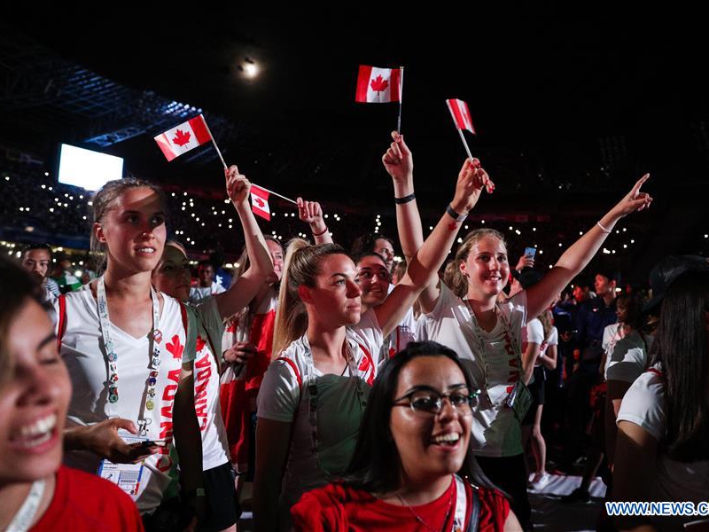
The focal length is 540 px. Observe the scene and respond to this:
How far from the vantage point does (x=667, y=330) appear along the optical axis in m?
2.40

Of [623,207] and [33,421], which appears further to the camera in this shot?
[623,207]

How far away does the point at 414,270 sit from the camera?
303cm

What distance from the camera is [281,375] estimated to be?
2.38m

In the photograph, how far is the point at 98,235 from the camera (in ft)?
8.14

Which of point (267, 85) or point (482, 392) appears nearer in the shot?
point (482, 392)

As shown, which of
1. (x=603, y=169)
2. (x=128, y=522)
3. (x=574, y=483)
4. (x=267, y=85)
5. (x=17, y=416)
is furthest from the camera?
(x=603, y=169)

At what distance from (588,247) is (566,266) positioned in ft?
0.58

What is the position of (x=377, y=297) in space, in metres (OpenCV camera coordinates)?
(0.15, 0.21, 3.66)

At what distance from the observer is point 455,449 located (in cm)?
173

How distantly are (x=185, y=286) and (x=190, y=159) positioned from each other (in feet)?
98.4

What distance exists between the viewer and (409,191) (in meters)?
3.24

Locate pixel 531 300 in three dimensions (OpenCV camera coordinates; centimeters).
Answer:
(115, 22, 352)

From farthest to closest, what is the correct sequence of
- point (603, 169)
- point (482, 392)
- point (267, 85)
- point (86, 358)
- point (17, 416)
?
point (603, 169)
point (267, 85)
point (482, 392)
point (86, 358)
point (17, 416)

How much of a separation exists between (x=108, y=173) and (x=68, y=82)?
11338 millimetres

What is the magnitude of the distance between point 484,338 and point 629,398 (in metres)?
1.12

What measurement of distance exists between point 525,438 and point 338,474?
390 centimetres

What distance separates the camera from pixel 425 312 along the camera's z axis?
350cm

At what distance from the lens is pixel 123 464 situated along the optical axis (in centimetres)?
197

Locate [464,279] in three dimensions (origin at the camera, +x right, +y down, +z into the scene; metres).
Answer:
(0.84, 0.11, 4.13)

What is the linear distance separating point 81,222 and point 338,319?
2930cm

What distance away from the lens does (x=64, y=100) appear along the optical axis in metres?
25.0

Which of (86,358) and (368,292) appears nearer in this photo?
(86,358)
